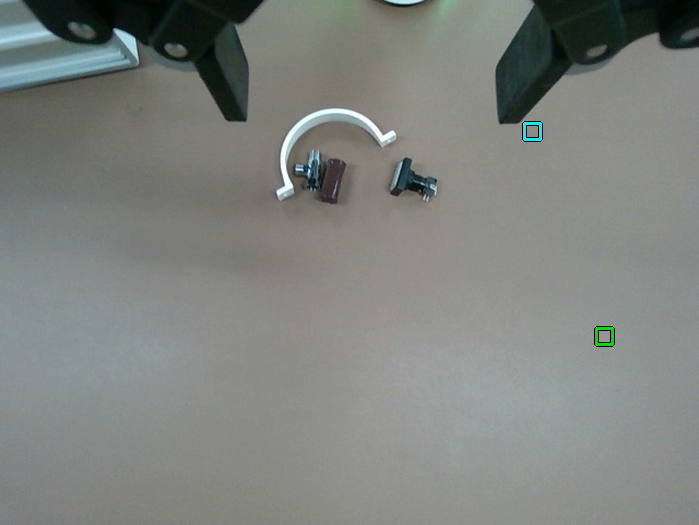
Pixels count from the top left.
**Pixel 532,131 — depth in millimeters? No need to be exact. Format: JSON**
{"value_mm": 652}

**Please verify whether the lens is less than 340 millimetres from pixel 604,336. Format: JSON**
{"value": false}

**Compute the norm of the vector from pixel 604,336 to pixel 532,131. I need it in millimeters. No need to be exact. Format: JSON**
{"value_mm": 320}

